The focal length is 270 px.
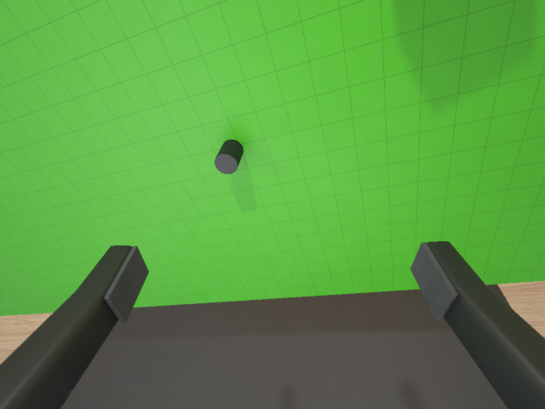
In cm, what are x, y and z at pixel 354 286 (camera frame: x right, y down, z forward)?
(9.3, 9.3, 31.0)

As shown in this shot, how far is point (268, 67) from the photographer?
172 mm

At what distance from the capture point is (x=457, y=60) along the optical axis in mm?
159

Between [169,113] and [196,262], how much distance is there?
17.5 cm

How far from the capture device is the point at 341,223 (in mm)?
251

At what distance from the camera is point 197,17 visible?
0.522 feet

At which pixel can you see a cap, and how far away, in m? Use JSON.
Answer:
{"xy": [229, 157], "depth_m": 0.192}

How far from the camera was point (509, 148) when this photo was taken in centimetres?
18.9

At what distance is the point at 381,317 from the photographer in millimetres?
584

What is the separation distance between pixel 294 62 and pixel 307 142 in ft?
0.181

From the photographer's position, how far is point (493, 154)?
19.3 cm

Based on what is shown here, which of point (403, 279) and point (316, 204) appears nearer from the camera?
point (316, 204)

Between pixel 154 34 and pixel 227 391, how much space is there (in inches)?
24.70

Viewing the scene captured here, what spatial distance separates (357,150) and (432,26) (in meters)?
0.082

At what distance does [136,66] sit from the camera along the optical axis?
181 mm

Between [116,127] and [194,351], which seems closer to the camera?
[116,127]

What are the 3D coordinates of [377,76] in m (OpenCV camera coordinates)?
(0.065, -0.079, 0.169)

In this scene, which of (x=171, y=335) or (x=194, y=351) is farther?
(x=171, y=335)
